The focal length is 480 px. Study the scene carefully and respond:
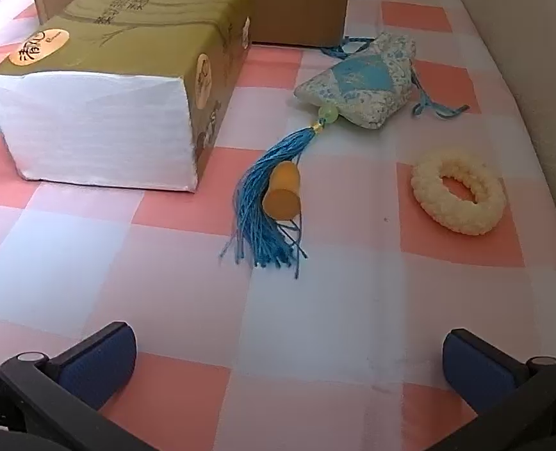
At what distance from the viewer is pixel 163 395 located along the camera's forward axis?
140mm

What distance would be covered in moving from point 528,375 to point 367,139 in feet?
0.532

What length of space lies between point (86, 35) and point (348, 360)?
169mm

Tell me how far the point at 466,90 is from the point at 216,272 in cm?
19.6

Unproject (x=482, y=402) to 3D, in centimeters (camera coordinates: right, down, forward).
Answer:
(5.0, 4.4, 10.5)

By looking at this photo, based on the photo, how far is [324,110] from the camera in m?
0.228

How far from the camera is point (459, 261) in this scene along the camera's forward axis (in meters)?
0.180

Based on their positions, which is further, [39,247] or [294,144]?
[294,144]

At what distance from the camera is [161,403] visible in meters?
0.138

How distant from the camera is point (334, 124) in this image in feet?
0.785

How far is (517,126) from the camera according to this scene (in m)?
0.249

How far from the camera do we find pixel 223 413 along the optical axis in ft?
0.450

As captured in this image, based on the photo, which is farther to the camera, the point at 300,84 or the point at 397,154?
the point at 300,84

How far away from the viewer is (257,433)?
13.2cm

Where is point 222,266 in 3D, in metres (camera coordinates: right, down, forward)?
(-0.021, 0.015, 0.177)

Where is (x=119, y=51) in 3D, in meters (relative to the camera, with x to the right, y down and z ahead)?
(-0.063, -0.069, 0.174)

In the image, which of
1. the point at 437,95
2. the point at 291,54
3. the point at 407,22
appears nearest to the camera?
the point at 437,95

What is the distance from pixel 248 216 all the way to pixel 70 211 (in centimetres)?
8.0

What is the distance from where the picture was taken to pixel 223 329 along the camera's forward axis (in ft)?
0.519

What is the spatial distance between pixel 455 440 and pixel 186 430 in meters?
0.094

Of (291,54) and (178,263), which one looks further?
(291,54)

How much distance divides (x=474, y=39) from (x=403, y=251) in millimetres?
232

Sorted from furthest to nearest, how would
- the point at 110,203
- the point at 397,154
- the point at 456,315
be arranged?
the point at 397,154 → the point at 110,203 → the point at 456,315
